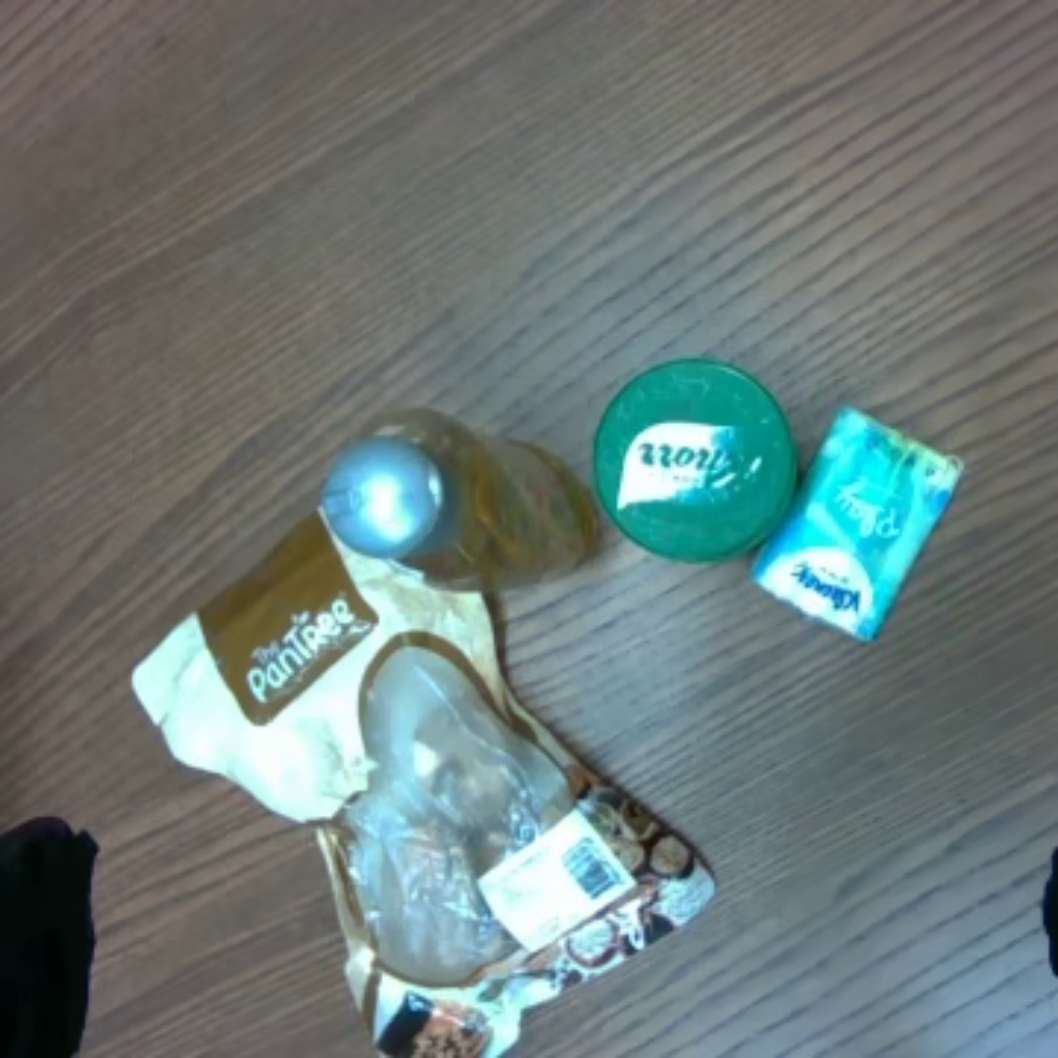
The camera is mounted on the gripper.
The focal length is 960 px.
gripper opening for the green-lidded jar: 63 mm.
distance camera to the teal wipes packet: 352 mm.
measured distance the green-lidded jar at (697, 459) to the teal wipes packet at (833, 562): 84 mm.
